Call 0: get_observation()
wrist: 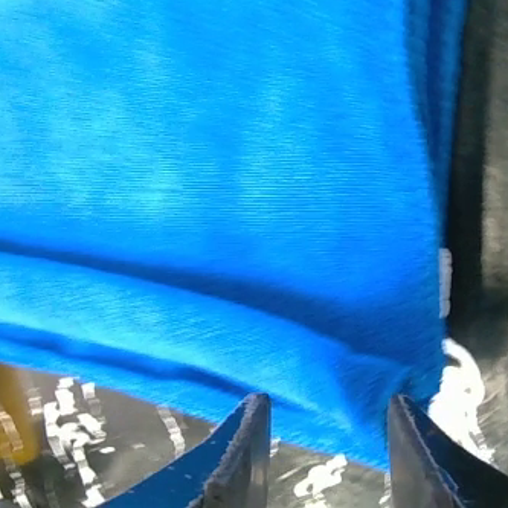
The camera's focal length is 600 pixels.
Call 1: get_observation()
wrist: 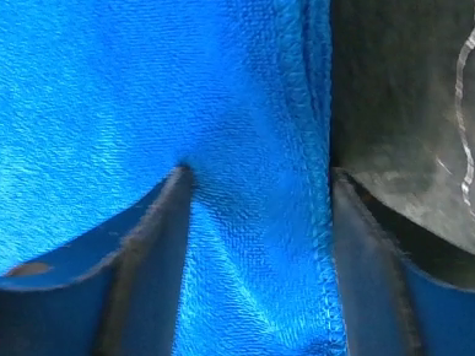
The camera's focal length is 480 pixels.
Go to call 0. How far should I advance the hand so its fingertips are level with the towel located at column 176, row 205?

Approx. 8.6 cm.

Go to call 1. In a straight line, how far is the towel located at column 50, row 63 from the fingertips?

Approx. 7.0 cm.

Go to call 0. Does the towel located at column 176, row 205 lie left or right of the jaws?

Left.

